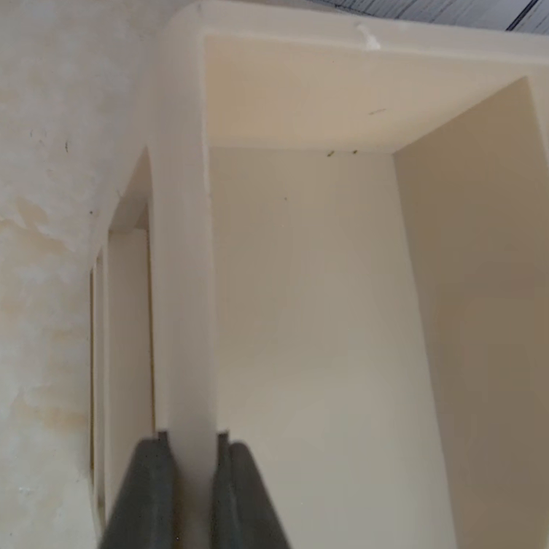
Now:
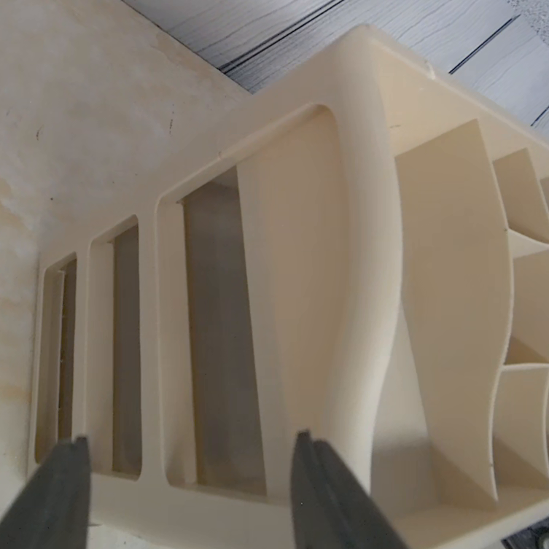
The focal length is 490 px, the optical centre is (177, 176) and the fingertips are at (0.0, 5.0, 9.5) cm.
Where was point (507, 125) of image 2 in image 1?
out of view
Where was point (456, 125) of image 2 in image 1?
[487, 93]
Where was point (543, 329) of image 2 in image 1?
out of view
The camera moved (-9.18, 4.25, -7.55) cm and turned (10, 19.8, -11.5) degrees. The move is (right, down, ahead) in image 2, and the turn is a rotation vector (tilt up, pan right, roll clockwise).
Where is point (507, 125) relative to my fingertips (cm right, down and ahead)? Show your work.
Same point in image 1: out of view, so can't triangulate
Depth by eye: about 21.8 cm
Right of the camera = (x - centre x) * depth / focal length = (507 - 177) * 21.8 / 490 = 14.7 cm
Down from the camera = (y - centre y) * depth / focal length = (125 - 176) * 21.8 / 490 = -2.3 cm
From the fingertips = (right, down, depth) - fingertips = (14.7, -2.3, 21.8) - (0.0, 5.0, 9.5) = (14.7, -7.3, 12.3) cm
If I closed now, would that point be between the fingertips? no
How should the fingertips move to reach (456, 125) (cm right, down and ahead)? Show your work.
Same point in image 1: (487, 93)
Lens distortion: small
With the camera's turn undone = (487, 93) rotated by (-10, -19.8, 11.5) degrees = (286, 224)
Disparity in x = 286 - 456 = -170 px
Pixels from centre = 286 - 177 = 109 px
Depth = (focal length * move right - pixels from centre * move ahead) / disparity = (490 * (-9.18) - 109 * (-7.55)) / (-170) = (-4498.2 - (-822.95)) / (-170) = -3675.25 / (-170) = 21.6 cm
Right of the camera = (x - centre x) * depth / focal length = (456 - 177) * 21.6 / 490 = 12.3 cm
Down from the camera = (y - centre y) * depth / focal length = (125 - 176) * 21.6 / 490 = -2.2 cm
From the fingertips = (right, down, depth) - fingertips = (12.3, -2.2, 21.6) - (0.0, 5.0, 9.5) = (12.3, -7.2, 12.1) cm
If I closed now, would that point be between the fingertips? no
